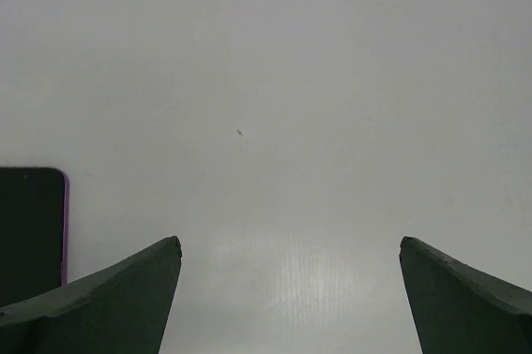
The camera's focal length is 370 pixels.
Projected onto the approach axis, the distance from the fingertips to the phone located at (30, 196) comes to 9.5 cm.
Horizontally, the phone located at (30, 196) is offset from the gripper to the left.
